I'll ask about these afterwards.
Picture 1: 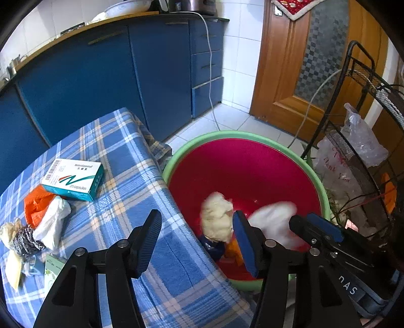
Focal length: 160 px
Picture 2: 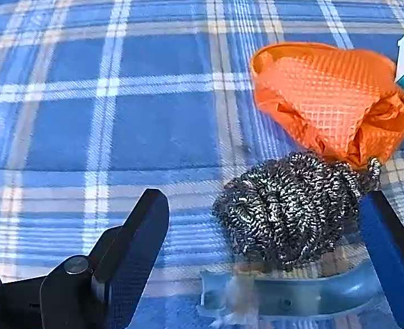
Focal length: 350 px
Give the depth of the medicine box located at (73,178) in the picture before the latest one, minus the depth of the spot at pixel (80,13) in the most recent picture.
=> -7.2 centimeters.
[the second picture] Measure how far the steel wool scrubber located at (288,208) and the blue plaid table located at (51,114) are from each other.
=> 13.7 centimeters.
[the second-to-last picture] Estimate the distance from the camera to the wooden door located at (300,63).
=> 63.2 centimeters.
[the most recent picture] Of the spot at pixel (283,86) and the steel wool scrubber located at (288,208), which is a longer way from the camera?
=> The spot at pixel (283,86).
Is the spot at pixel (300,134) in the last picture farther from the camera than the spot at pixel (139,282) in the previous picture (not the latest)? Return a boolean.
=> True
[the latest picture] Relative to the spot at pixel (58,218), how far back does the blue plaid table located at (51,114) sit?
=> 2.7 centimeters.
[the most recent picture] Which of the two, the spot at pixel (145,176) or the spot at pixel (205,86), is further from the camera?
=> The spot at pixel (205,86).
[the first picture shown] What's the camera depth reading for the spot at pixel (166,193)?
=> 16.7 centimeters.
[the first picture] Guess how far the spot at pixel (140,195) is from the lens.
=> 16.6 centimeters.
